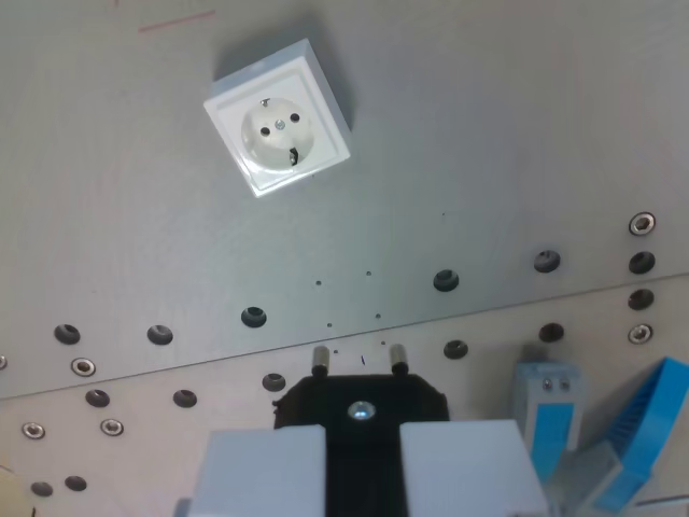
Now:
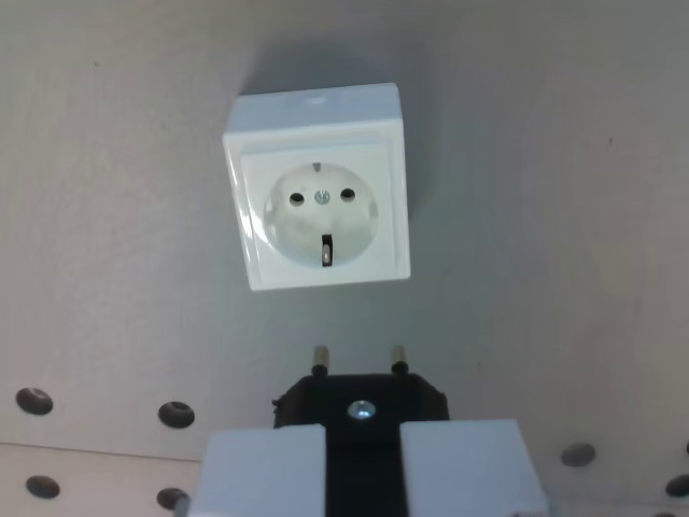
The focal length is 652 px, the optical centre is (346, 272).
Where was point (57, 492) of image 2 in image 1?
[195, 400]
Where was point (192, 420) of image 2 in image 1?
[265, 319]
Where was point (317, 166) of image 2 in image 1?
[264, 102]
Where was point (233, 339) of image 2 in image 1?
[270, 250]
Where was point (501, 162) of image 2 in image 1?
[397, 64]
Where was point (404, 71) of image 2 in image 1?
[309, 28]
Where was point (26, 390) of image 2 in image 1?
[152, 329]
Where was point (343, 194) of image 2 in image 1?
[292, 118]
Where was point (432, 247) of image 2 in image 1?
[376, 140]
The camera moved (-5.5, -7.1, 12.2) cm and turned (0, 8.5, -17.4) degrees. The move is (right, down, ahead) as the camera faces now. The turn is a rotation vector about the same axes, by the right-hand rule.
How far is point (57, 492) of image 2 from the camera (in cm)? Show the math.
In image 1: (195, 400)
Lens distortion: small
With the camera's turn undone = (195, 400) rotated by (0, -8.5, 17.4) degrees = (56, 338)
Disparity in y = 338 - 492 = -154 px
Pixels from centre = 338 - 272 = 66 px
Depth = (focal length * move down - pixels from centre * move ahead) / disparity = (652 * (-7.1) - 66 * 12.2) / (-154) = (-4629.2 - 805.2) / (-154) = -5434.4 / (-154) = 35.3 cm
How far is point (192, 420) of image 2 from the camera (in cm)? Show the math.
In image 1: (265, 319)
Lens distortion: small
With the camera's turn undone = (265, 319) rotated by (0, -8.5, 17.4) degrees = (155, 278)
Disparity in y = 278 - 420 = -142 px
Pixels from centre = 278 - 272 = 6 px
Depth = (focal length * move down - pixels from centre * move ahead) / disparity = (652 * (-7.1) - 6 * 12.2) / (-142) = (-4629.2 - 73.2) / (-142) = -4702.4 / (-142) = 33.1 cm
